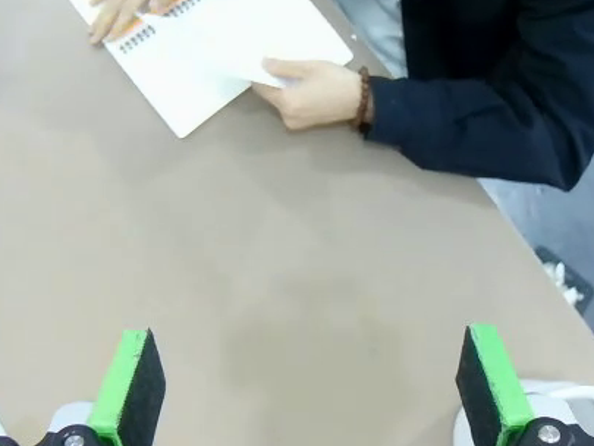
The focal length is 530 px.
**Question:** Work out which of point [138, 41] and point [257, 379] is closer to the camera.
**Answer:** point [257, 379]

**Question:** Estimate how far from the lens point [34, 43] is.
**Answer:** ~60.6 centimeters

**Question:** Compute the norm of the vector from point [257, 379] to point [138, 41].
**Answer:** ~40.9 centimeters

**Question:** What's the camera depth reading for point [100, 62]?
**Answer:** ~59.7 centimeters

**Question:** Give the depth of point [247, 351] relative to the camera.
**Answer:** ~52.6 centimeters

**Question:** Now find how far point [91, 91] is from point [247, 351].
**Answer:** ~34.7 centimeters

